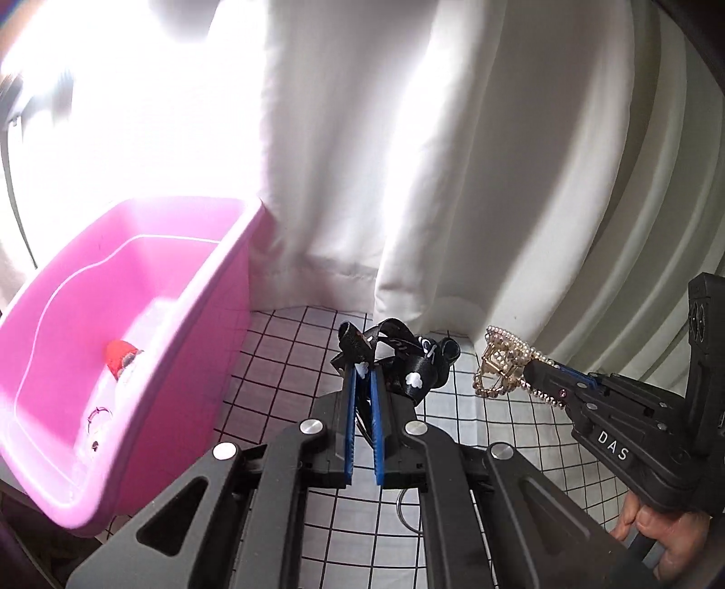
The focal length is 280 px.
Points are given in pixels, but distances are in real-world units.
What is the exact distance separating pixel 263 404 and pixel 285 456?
27.6 cm

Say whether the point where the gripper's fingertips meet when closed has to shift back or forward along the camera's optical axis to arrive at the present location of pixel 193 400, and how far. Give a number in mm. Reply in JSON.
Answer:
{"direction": "forward", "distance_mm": 70}

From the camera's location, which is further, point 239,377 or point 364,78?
point 239,377

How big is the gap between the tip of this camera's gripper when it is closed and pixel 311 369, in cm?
24.2

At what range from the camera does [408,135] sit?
0.228m

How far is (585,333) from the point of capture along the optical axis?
1.125ft

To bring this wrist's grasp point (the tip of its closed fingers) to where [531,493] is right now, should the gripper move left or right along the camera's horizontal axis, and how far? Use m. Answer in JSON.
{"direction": "right", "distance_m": 0.041}

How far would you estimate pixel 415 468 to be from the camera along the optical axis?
6.3 centimetres

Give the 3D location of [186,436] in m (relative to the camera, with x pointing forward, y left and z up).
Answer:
(0.191, 0.159, -0.119)

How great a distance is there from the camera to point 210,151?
26.0 centimetres

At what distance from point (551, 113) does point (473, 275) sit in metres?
0.255

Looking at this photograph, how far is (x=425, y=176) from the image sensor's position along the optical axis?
0.233m

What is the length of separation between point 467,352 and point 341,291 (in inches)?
8.85

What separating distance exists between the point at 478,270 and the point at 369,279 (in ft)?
0.535

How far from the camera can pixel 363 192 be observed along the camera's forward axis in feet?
1.126

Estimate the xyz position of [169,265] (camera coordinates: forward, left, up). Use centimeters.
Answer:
(34.0, 29.2, 5.7)

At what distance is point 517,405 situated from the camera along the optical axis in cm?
35.9

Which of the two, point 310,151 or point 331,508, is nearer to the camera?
point 331,508

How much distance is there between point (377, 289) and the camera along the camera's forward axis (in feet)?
1.142

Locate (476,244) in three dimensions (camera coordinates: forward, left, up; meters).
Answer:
(0.349, -0.153, 0.080)

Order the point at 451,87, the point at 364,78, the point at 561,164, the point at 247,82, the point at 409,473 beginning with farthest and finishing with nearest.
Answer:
1. the point at 364,78
2. the point at 561,164
3. the point at 247,82
4. the point at 451,87
5. the point at 409,473

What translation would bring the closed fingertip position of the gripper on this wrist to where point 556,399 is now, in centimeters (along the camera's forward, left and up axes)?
(0.6, -12.2, -2.6)

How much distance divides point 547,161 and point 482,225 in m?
0.124

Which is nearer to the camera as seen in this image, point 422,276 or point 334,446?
point 334,446

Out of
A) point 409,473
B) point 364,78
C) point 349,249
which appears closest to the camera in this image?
point 409,473

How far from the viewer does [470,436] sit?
0.314 metres

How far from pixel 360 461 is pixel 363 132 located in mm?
387
